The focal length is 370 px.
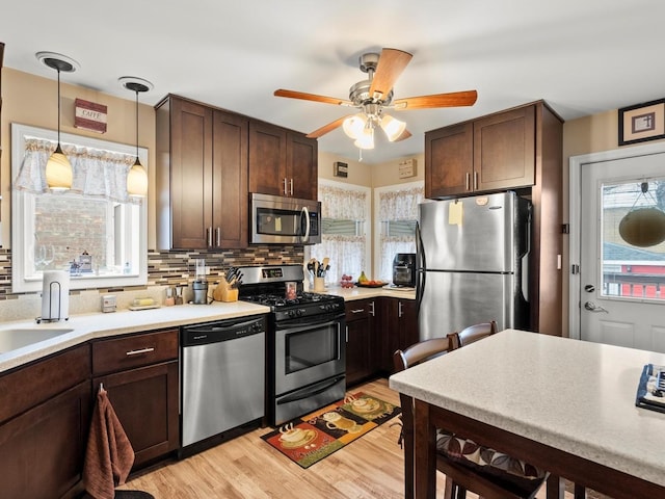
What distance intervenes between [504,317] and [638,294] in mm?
1089

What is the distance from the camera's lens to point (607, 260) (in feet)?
9.55

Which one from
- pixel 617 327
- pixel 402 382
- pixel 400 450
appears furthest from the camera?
pixel 617 327

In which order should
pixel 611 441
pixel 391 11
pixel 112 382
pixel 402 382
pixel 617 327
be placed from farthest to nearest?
1. pixel 617 327
2. pixel 112 382
3. pixel 391 11
4. pixel 402 382
5. pixel 611 441

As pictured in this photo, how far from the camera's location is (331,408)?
9.84ft

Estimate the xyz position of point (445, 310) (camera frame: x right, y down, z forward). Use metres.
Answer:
(0.91, 0.49, 2.96)

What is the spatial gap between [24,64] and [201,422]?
242cm

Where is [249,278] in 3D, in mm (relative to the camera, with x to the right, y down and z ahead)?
(-720, 249, 3188)

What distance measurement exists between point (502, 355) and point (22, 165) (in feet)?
9.34

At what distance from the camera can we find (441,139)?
329cm

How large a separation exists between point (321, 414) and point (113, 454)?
1458 millimetres

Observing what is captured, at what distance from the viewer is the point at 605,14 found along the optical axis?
1711 millimetres

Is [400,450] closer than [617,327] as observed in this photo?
Yes

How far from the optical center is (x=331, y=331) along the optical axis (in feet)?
10.1

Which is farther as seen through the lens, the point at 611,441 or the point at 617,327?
the point at 617,327

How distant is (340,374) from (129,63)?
2.70 meters

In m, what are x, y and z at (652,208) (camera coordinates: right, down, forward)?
(2.38, -0.31, 2.72)

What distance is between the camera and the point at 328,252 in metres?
4.12

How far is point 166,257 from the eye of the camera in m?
2.86

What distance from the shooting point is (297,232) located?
333 cm

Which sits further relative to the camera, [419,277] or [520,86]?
[419,277]

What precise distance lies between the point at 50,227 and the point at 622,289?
4.15 metres

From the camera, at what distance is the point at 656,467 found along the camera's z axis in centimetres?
70
